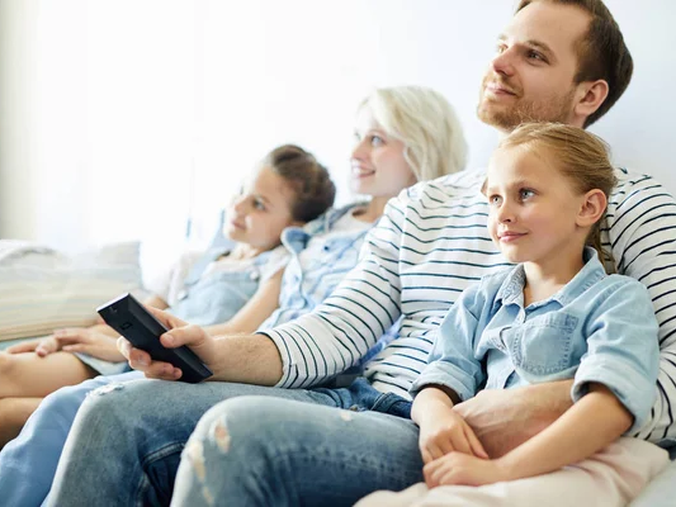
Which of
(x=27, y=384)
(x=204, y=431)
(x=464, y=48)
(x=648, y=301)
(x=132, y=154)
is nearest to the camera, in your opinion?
(x=204, y=431)

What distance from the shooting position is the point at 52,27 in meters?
2.82

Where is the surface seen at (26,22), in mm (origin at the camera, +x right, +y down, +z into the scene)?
(-1111, -824, 2801)

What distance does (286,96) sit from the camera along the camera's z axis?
247 cm

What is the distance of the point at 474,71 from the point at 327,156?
1.80 ft

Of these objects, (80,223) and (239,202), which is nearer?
(239,202)

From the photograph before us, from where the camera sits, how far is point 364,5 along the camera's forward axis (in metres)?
2.26

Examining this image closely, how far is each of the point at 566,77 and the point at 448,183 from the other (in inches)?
11.7

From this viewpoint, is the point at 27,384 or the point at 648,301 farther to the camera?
the point at 27,384

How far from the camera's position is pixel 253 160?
8.36ft

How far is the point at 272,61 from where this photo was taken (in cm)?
251

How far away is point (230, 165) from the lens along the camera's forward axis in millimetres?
2612

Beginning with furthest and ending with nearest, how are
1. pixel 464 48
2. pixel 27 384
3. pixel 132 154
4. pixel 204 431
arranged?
pixel 132 154 > pixel 464 48 > pixel 27 384 > pixel 204 431

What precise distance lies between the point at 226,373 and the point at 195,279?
94 cm

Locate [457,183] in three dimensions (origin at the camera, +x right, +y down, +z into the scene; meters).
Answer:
(0.23, -0.14, 1.53)

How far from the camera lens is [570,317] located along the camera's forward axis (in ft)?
3.41

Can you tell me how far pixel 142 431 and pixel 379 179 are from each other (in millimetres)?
1013

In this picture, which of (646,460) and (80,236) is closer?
(646,460)

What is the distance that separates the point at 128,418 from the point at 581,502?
1.85 feet

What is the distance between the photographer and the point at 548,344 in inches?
40.8

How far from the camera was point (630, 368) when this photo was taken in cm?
93

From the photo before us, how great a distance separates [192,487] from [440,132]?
1.23m

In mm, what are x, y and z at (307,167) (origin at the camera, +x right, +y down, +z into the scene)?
(-82, -229, 2113)
